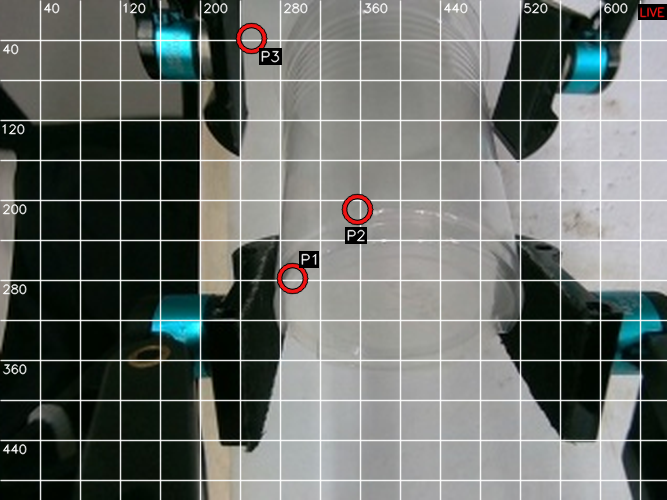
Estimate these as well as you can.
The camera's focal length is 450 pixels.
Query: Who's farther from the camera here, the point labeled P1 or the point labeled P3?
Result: point labeled P3
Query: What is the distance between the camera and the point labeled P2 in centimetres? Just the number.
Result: 8.5
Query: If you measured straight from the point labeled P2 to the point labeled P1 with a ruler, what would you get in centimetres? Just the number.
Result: 1.8
